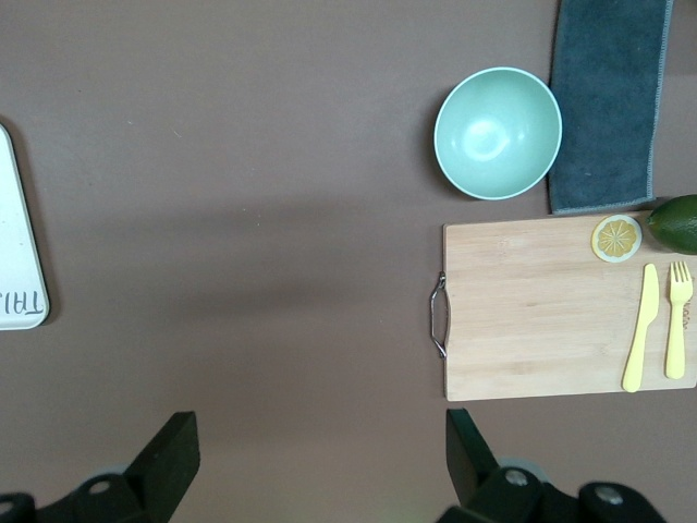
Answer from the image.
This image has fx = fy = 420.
How far from the camera would you say pixel 64,44 is, in centimeters? Number only. Answer: 46.7
Along the viewing direction, how far away is pixel 443,34, in centimeters? Number only. Answer: 46.1
Is pixel 408,53 more than 33 centimeters from where the picture was taken? (yes/no) Answer: Yes
How far off is pixel 44,320 from whoever took this picture, in centimeters? Number only. Answer: 54.4
what is distance between pixel 532,162 and pixel 44,320
Use centimeters. Number only. Answer: 63.3
